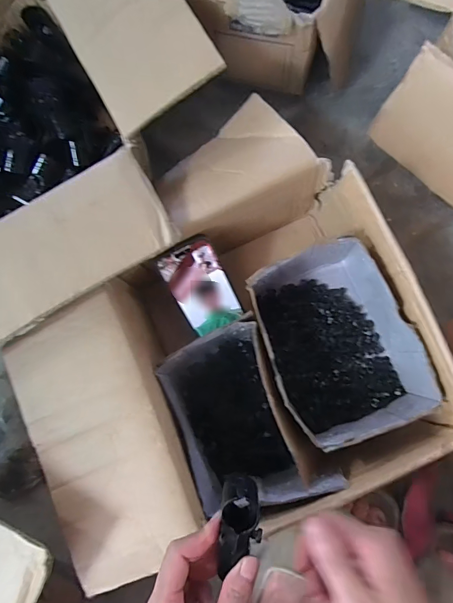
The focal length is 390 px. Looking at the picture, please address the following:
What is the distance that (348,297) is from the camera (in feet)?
1.705

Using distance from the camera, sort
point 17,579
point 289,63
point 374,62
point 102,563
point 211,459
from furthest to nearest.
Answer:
1. point 374,62
2. point 289,63
3. point 211,459
4. point 102,563
5. point 17,579

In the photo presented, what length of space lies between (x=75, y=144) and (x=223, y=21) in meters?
0.246

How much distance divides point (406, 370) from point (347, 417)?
0.097 meters

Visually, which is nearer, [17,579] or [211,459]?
[17,579]

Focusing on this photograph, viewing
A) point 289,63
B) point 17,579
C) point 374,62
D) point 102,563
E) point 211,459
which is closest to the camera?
point 17,579

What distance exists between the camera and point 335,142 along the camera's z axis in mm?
583

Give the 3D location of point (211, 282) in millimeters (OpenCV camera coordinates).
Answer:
(-18, -24, 478)

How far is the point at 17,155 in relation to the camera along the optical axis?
1.661 feet

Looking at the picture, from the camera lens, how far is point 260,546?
48.9 cm

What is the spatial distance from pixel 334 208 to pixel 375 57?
277mm

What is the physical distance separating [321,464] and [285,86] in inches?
20.18

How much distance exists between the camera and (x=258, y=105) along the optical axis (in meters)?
0.473

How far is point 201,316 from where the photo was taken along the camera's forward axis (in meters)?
0.494

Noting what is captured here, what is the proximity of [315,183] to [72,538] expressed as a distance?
47.7 centimetres

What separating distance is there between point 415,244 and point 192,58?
14.73 inches

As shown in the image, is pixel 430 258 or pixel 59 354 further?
pixel 430 258

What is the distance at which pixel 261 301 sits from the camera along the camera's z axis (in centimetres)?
52.2

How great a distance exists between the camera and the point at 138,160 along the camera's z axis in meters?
0.440

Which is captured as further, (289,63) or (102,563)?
(289,63)

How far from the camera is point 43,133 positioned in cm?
50.6

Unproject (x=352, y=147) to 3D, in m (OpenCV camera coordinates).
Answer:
(0.187, -0.229, 0.575)

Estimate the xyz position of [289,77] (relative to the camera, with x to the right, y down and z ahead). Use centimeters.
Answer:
(8.8, -31.4, 54.3)
